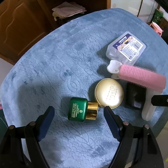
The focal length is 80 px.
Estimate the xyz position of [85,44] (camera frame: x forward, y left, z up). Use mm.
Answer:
(168, -6, 91)

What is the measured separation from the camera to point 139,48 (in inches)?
4.79

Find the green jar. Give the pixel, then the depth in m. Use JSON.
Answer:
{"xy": [78, 111], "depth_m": 0.105}

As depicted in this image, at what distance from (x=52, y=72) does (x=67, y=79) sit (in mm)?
38

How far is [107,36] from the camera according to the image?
0.555 feet

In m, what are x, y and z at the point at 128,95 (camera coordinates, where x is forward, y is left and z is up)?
(0.121, -0.078, -0.019)

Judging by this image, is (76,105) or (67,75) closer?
(76,105)

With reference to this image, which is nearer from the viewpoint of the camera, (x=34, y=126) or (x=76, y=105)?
(x=34, y=126)

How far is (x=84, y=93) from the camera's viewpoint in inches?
5.65

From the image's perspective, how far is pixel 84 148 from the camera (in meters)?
0.12

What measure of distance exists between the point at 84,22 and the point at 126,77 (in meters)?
0.20

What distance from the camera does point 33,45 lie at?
2.908ft

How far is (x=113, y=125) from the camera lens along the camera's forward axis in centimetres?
7.6

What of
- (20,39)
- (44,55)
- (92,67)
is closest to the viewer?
(92,67)

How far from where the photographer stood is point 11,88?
0.17 meters

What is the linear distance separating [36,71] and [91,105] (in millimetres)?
148

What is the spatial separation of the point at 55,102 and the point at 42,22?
110.3 cm

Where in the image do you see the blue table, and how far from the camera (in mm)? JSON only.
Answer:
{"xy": [58, 64], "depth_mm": 162}

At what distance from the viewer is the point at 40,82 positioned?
0.517 ft
